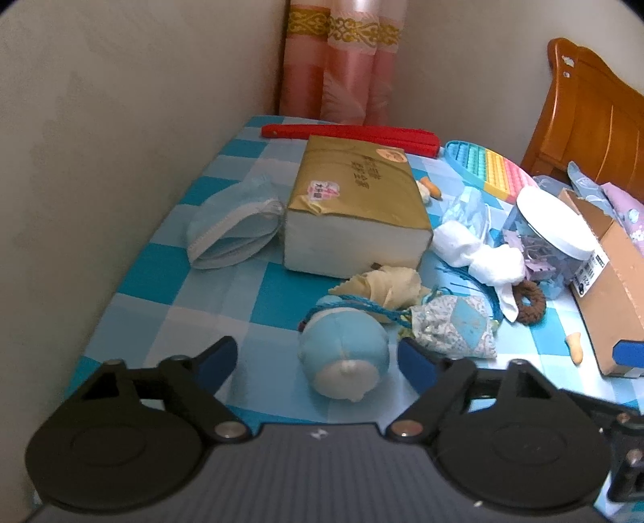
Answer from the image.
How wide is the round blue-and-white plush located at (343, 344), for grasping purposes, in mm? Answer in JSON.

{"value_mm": 44}

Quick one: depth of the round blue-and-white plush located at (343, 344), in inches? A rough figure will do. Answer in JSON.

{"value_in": 5}

